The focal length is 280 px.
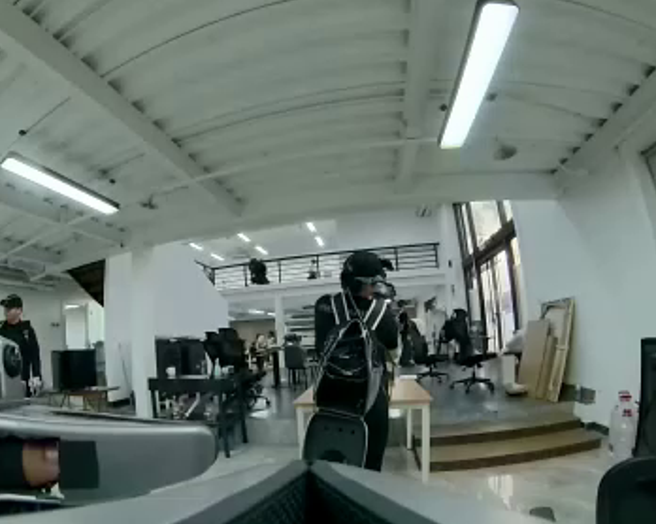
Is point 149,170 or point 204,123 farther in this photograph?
point 149,170

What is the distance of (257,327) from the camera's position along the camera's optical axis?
5.88 m

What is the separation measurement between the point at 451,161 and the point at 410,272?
381.1 cm

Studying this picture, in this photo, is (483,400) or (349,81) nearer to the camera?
(349,81)

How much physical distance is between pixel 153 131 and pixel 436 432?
3.64 metres

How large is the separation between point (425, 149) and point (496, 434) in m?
2.86

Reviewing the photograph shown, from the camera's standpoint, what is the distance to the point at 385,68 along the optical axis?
1.79 meters

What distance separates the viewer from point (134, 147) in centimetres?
216.9

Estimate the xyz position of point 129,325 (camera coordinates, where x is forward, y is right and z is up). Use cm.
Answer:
(365.7, -298.7, -83.6)

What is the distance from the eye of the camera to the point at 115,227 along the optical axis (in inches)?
136.74

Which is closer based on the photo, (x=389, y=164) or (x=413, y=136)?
(x=413, y=136)

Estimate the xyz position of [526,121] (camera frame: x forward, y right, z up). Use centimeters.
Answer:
(221.3, 173.7, 131.5)

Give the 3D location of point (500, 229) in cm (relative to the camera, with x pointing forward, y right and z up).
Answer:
(513.7, 331.2, 73.9)

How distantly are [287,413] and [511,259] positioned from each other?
15.587ft

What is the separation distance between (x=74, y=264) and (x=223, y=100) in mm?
3829

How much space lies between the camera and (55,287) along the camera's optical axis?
4.21m

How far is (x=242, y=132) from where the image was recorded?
2284 mm

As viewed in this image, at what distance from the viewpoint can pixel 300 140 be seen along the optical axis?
2474 millimetres

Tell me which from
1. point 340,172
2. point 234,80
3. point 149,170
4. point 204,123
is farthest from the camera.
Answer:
point 340,172

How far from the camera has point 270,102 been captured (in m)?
2.00

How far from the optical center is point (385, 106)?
2.14m

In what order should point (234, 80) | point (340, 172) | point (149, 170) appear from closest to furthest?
point (234, 80)
point (149, 170)
point (340, 172)

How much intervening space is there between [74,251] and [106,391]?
236.5 cm
